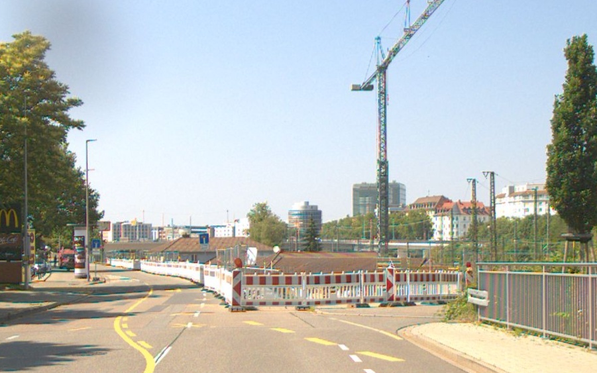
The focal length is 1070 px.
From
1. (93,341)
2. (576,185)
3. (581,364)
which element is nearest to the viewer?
(581,364)

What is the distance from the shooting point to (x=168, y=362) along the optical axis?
16093 mm

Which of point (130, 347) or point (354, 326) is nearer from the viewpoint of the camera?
point (130, 347)

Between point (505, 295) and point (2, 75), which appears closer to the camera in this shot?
point (505, 295)

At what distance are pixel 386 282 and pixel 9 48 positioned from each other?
34552 millimetres

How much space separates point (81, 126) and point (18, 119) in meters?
6.29

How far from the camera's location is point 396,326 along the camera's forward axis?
23.4m

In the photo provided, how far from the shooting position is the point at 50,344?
19891 millimetres

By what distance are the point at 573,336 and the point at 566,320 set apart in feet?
1.36

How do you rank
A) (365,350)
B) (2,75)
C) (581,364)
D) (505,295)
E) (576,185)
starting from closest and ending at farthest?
(581,364), (365,350), (505,295), (576,185), (2,75)

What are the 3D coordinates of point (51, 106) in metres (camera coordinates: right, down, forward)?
(-14.31, -4.38, 61.87)

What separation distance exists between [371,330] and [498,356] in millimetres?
6813

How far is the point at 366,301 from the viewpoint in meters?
34.1

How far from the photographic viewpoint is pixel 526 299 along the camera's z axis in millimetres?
20694

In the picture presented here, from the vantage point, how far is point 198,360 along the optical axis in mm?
16234

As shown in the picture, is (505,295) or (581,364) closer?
(581,364)

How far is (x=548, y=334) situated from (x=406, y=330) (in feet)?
12.2

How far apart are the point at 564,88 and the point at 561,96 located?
182mm

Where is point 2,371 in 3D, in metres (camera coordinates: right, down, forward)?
(-4.26, 2.53, 15.11)

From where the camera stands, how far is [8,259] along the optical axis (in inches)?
2303

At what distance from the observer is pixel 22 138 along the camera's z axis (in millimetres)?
56733

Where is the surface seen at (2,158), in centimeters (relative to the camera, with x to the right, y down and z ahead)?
(-1573, -140, 5652)

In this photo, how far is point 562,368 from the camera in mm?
13778
